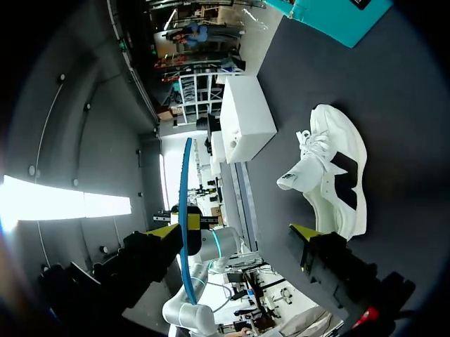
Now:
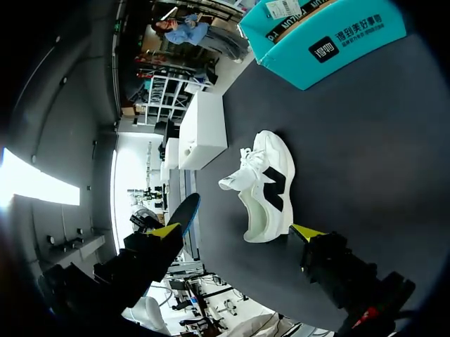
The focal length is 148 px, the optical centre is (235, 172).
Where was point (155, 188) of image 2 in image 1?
[208, 183]
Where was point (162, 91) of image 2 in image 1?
[193, 89]
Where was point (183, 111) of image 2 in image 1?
[221, 103]
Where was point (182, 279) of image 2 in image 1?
[240, 270]
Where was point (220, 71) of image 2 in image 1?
[246, 56]
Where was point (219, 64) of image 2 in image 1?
[242, 50]
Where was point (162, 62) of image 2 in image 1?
[184, 62]
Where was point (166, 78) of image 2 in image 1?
[193, 76]
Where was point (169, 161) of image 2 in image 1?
[217, 155]
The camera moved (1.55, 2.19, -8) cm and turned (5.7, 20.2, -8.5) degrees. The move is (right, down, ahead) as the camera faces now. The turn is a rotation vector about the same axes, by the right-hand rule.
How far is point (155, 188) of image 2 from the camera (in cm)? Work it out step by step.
In image 1: (208, 183)
Lens distortion: too large to triangulate
Estimated depth ≈ 366.2 cm
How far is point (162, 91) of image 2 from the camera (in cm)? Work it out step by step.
In image 1: (193, 89)
Lens distortion: too large to triangulate
Estimated depth ≈ 296.9 cm
